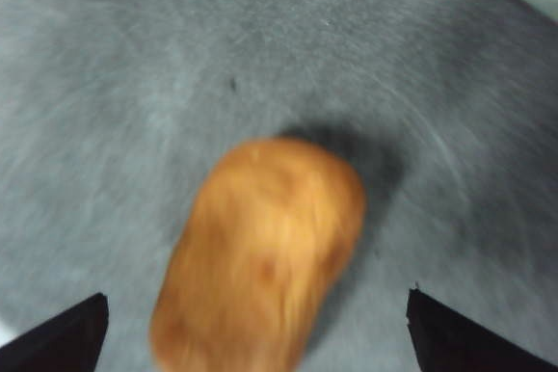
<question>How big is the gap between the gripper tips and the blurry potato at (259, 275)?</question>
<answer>1.5 centimetres.</answer>
